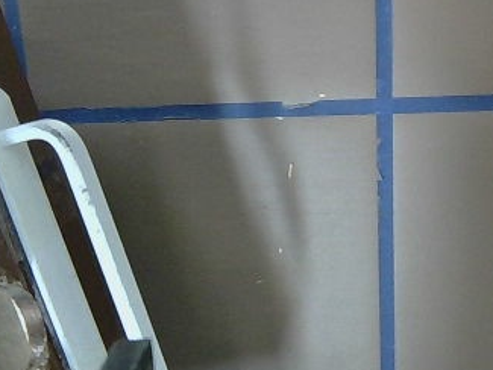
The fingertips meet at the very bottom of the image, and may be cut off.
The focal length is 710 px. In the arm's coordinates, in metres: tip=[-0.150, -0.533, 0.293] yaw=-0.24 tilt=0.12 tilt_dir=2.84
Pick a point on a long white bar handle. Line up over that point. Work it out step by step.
Long white bar handle: pixel (5, 137)
Spot straight below the gripper: (396, 155)
Error right in the picture: about -0.160 m
Error up in the picture: about 0.032 m
Picture right, in the arm's axes = (cos(yaw), sin(yaw)) = (cos(-0.24), sin(-0.24)) = (0.971, -0.238)
Picture up, in the arm's axes = (-sin(yaw), cos(yaw)) = (0.238, 0.971)
Move = error right * picture right + error up * picture up = -0.160 * (0.971, -0.238) + 0.032 * (0.238, 0.971) = (-0.148, 0.069) m
New position = tip + move = (-0.150, -0.533) + (-0.148, 0.069) = (-0.298, -0.464) m
Length of the move = sqrt((-0.148)^2 + 0.069^2) = 0.163 m
Already lined up (within 0.02 m)? 0.163 >= 0.02, so no
